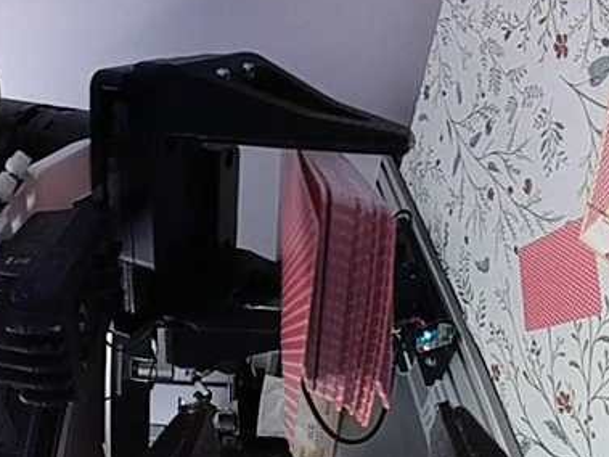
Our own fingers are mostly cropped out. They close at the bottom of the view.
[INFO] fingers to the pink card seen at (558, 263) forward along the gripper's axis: 21 centimeters
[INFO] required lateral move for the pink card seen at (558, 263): right
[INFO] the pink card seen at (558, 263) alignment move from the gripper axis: 16 centimeters right, then 12 centimeters down
